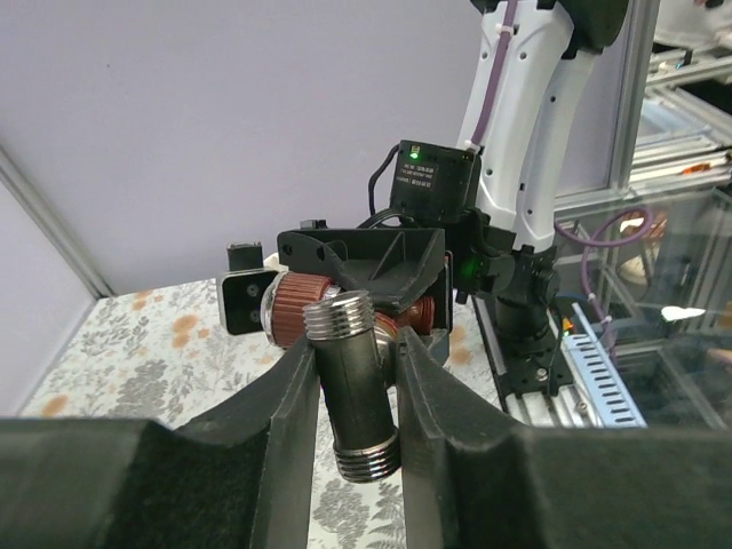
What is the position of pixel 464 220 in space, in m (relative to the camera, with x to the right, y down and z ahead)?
(0.076, -0.047, 0.351)

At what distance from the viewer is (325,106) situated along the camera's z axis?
27.82 inches

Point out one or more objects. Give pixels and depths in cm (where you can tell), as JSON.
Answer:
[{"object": "short dark pipe", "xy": [355, 395], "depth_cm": 11.8}, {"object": "faucet", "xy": [300, 307]}]

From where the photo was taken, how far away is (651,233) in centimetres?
67.9

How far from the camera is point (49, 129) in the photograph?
0.72 meters

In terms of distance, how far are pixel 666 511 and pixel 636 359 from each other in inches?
22.58

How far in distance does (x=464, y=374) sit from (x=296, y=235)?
373 millimetres

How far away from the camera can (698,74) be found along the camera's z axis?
1055 mm

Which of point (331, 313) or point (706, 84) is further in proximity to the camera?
point (706, 84)

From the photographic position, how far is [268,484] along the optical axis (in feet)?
0.20

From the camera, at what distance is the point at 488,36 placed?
35.7 cm

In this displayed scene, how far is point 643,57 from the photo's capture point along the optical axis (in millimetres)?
650

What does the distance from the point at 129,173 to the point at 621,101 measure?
82.2 cm

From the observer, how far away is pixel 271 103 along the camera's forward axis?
2.297ft

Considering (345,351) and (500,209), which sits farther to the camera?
(500,209)

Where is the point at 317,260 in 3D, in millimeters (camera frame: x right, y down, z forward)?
(-27, -11, 236)

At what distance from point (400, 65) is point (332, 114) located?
0.427 ft

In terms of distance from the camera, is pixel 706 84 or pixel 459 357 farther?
pixel 706 84
